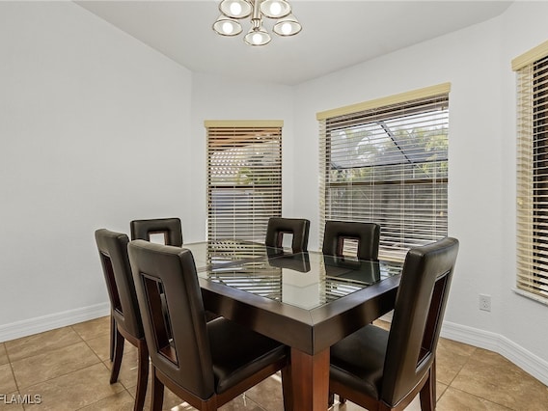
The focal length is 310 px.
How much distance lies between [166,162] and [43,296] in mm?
1763

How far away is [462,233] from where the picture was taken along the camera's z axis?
256cm

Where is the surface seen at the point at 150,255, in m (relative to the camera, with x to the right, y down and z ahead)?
(-0.47, 0.19, 1.18)

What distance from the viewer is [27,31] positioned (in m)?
2.60

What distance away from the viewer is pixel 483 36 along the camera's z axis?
244cm

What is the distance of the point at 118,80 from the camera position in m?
3.21

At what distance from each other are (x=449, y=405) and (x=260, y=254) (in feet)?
4.94

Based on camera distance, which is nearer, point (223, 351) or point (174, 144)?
point (223, 351)

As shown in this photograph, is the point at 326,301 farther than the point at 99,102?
No

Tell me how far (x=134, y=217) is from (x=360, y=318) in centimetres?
284

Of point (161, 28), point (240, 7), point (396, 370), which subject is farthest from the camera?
point (161, 28)

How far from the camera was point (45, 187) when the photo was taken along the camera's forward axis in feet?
8.92

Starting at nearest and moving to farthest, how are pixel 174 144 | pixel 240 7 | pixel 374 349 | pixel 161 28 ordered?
pixel 374 349 < pixel 240 7 < pixel 161 28 < pixel 174 144

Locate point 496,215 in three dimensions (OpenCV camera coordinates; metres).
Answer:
(1.77, 0.08, 2.37)

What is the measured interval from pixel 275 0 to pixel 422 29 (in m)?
1.60

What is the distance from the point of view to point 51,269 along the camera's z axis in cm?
278

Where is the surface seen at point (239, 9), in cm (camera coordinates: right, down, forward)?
(-20, -116, 181)

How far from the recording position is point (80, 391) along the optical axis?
1.88 m

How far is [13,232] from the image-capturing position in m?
2.56

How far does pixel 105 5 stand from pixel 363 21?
228 centimetres

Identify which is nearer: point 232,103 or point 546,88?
point 546,88

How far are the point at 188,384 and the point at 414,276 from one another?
953 millimetres

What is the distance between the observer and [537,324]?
201 centimetres
